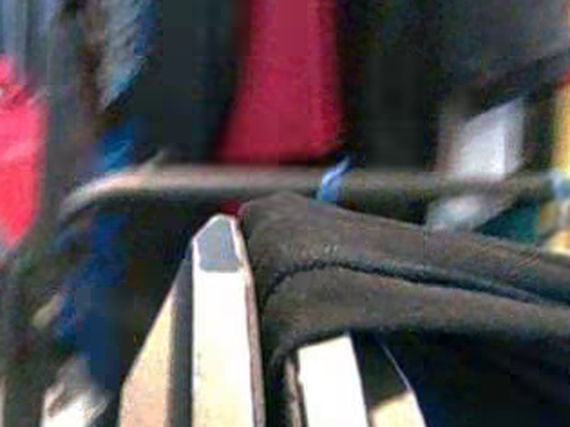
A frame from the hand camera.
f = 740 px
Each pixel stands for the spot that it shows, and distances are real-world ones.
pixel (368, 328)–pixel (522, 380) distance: 3cm
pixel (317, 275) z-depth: 9cm
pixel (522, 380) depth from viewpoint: 10cm
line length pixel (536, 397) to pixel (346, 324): 3cm
